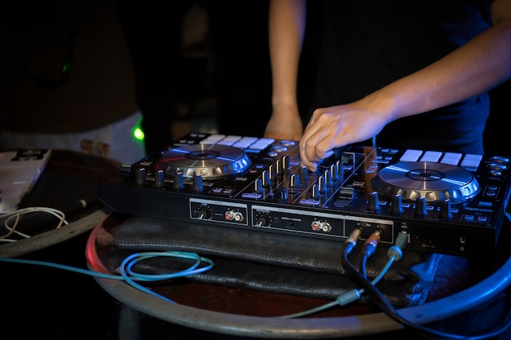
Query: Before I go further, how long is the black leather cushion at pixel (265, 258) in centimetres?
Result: 45
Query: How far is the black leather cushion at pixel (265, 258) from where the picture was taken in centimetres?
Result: 126
